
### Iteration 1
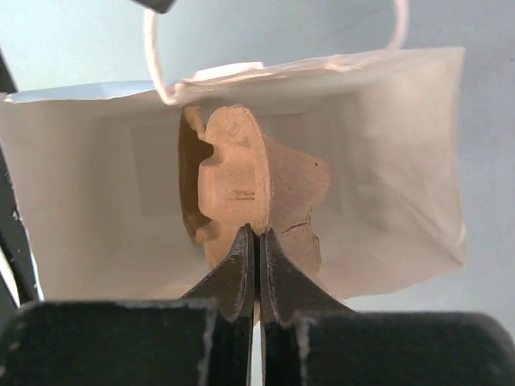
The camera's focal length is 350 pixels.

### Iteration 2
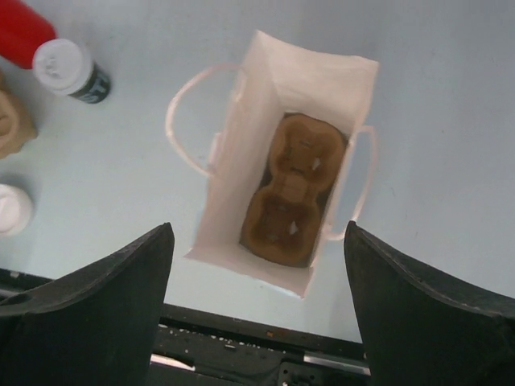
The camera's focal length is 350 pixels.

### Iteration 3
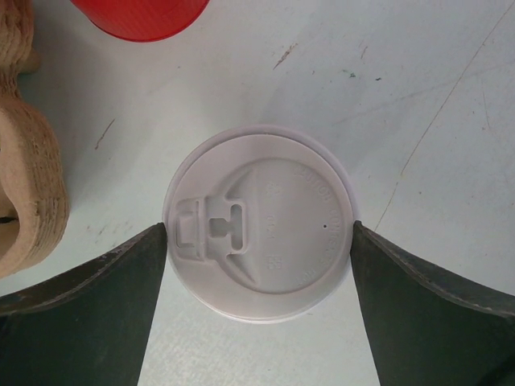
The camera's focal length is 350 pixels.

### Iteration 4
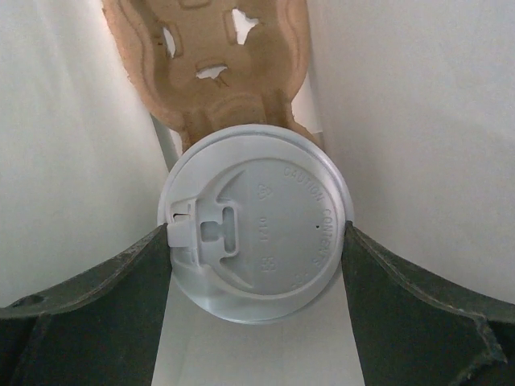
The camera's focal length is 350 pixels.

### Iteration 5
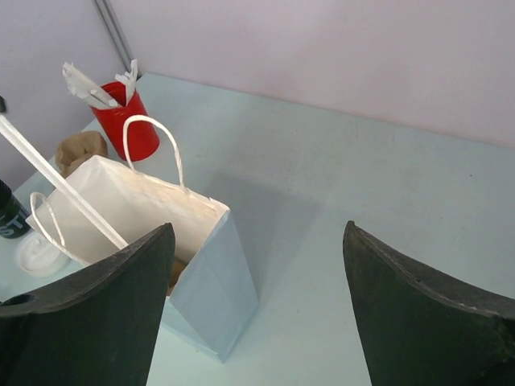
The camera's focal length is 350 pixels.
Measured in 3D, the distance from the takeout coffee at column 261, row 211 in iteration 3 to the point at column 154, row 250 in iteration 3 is 4.4 centimeters.
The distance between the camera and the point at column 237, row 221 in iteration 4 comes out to 14.3 centimeters.
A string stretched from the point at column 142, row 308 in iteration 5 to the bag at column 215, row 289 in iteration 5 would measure 30.0 centimeters.
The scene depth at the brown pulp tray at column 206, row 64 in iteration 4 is 17.6 centimeters.
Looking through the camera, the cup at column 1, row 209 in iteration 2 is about 60.6 centimeters away.
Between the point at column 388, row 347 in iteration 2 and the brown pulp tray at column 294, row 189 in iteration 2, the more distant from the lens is the brown pulp tray at column 294, row 189 in iteration 2.
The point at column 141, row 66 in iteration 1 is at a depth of 39.2 centimeters.
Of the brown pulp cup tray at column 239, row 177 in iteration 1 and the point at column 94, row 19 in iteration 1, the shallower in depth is the brown pulp cup tray at column 239, row 177 in iteration 1.
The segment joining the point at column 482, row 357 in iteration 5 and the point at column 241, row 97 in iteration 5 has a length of 92.6 centimeters.
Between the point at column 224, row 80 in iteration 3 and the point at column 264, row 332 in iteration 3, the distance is 18.4 centimeters.
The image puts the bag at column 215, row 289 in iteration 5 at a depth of 39.9 centimeters.
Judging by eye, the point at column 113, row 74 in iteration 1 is 38.8 centimeters from the camera.
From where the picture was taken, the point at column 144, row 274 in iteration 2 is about 11.1 centimeters away.
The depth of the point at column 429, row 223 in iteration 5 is 62.6 centimeters.
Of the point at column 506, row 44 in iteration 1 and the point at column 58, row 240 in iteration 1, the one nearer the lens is the point at column 58, row 240 in iteration 1.
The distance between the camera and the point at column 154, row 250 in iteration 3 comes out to 13.1 centimeters.
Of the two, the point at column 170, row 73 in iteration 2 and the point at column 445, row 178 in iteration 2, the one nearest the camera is the point at column 445, row 178 in iteration 2.
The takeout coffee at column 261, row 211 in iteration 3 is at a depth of 14.0 centimeters.
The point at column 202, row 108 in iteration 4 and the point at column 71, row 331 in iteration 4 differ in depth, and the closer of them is the point at column 71, row 331 in iteration 4.
